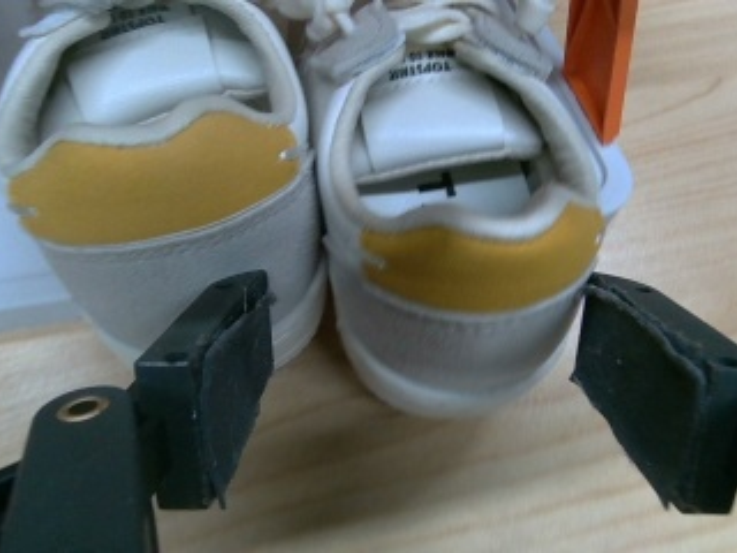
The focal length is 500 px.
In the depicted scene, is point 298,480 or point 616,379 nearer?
point 616,379

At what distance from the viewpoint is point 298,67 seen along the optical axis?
0.099 m

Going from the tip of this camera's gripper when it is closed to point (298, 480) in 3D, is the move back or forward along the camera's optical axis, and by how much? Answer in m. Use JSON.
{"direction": "forward", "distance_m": 0.020}

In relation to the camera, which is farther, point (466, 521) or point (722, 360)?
point (466, 521)

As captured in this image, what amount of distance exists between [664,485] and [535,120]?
6.8cm

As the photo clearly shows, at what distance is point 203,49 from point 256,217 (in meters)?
0.037

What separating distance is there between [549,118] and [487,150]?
0.043 ft

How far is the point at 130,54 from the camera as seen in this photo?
0.094 metres

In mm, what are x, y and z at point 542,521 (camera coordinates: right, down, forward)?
(47, 66, 133)

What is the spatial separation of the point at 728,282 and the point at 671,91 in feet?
0.315

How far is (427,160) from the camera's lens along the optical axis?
101 mm

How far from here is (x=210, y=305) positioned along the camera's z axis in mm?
78

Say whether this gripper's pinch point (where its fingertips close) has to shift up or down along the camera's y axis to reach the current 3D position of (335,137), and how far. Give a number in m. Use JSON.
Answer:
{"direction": "up", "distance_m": 0.033}

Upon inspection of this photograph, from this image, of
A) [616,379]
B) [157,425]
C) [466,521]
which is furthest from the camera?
[466,521]

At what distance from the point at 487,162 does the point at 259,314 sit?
2.22 inches

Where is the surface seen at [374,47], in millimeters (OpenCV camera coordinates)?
(1, -42, 91)

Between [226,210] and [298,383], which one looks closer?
[226,210]

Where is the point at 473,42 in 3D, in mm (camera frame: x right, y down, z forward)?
(20, -46, 97)

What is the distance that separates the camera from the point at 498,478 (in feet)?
0.450

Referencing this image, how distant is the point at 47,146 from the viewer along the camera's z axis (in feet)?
0.228

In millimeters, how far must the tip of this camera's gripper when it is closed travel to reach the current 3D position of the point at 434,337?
30

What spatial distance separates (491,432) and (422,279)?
0.279ft

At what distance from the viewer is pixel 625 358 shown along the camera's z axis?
0.263 ft

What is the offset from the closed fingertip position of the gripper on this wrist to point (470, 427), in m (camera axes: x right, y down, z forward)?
(0.018, 0.036, 0.030)

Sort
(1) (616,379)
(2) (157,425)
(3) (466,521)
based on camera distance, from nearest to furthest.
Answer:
(2) (157,425) → (1) (616,379) → (3) (466,521)

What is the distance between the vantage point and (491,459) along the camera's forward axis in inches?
5.48

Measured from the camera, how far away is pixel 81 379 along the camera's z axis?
14.2 cm
